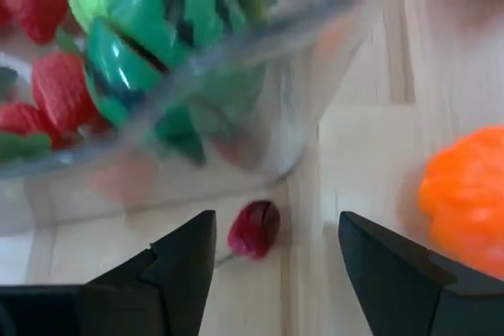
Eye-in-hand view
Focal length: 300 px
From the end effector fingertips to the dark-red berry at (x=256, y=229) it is 1.2 centimetres.
